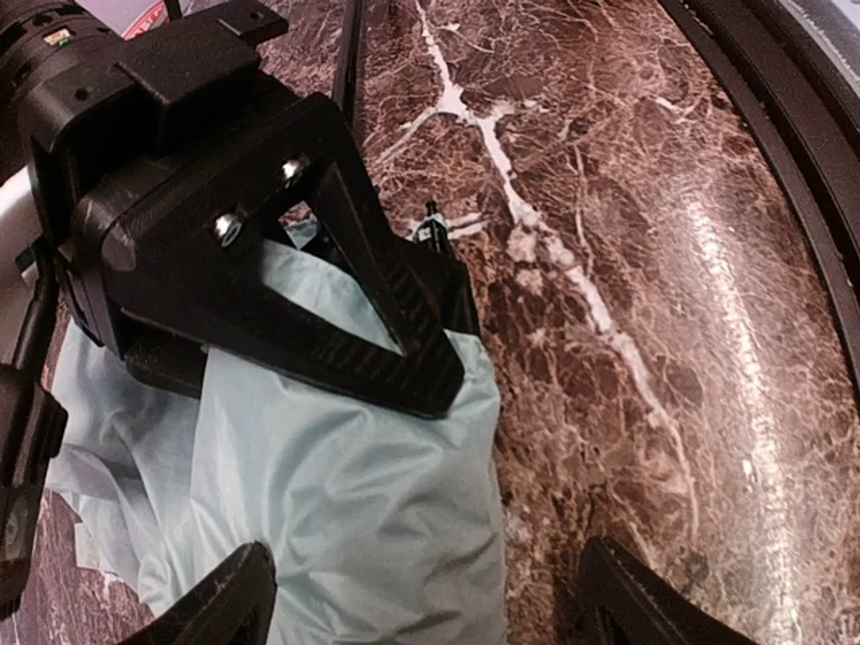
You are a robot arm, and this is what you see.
### What's the range from the camera to the fabric near column 336, row 512 in metres?
0.091

### State whether the fabric near column 336, row 512 appears left or right of the gripper.
left

### I'd like to know the vertical offset, gripper frame, from my fingers' line to the fabric near column 336, row 512. Answer in metres. Positive means up.
+0.014

